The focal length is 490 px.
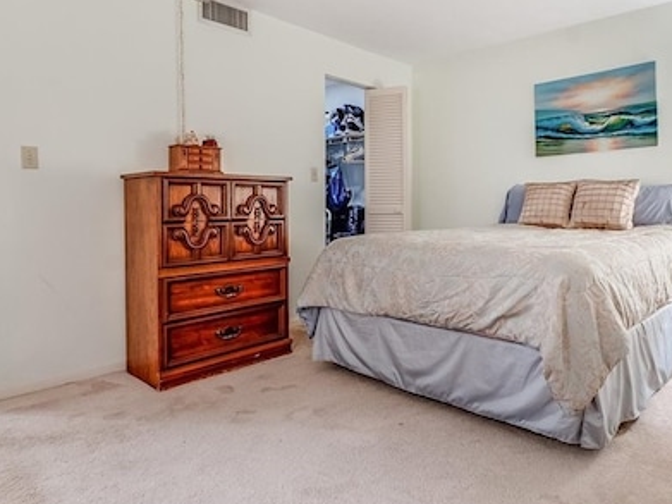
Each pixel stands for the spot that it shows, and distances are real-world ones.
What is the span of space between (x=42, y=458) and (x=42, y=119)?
1.71 metres

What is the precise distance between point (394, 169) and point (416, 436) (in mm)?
2775

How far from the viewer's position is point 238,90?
141 inches

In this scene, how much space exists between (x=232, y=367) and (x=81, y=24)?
84.5 inches

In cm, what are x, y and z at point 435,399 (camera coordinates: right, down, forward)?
(50, 71, 243)

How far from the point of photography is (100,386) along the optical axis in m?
2.90

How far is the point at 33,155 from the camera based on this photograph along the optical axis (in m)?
2.79

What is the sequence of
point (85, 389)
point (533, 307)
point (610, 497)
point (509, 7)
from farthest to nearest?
point (509, 7), point (85, 389), point (533, 307), point (610, 497)

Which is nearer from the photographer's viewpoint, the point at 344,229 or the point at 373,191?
the point at 373,191

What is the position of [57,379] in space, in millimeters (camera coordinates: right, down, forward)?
(-1479, 669, 2930)

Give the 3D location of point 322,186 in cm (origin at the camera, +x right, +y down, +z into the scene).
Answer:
(-10, -57, 422)

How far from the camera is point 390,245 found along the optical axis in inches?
102

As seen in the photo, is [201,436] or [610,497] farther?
[201,436]

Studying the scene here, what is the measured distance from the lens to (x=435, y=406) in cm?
239

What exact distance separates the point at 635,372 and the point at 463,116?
10.1 feet

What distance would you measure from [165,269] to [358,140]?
3184 millimetres

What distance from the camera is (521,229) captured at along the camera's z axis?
328 cm

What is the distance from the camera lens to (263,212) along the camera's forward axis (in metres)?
3.23

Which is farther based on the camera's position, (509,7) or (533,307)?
(509,7)

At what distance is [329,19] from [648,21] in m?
2.42

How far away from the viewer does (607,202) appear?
10.4 ft

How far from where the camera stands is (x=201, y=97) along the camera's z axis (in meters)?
3.39

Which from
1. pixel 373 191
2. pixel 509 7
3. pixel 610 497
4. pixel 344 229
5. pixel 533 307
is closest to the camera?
pixel 610 497
